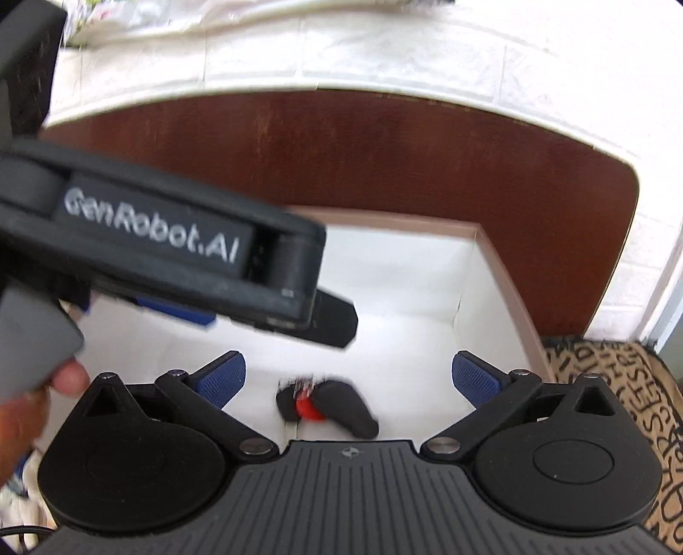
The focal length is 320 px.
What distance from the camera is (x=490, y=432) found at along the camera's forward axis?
0.061m

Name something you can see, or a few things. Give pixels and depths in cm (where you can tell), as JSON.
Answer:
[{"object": "patterned mat", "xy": [644, 398]}, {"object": "box", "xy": [483, 239], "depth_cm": 25.7}]

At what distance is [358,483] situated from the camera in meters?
0.047

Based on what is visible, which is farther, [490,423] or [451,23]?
[451,23]

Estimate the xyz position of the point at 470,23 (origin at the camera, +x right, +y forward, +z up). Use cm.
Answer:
(11.0, 20.8, 23.5)

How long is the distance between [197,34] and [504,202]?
336mm

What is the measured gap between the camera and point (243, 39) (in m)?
0.224

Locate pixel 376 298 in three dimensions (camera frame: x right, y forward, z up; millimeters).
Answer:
(25, 304, -19)

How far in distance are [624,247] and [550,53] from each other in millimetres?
222

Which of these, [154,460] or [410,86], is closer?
[154,460]

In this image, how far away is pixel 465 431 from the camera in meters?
0.062

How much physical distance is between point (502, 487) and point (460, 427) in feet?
0.071

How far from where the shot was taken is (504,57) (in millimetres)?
222

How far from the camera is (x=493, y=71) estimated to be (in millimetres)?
231

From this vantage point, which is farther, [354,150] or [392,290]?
[392,290]

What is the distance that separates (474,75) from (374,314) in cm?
25.4

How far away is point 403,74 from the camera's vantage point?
0.792 feet

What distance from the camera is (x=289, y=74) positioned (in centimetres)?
24.4
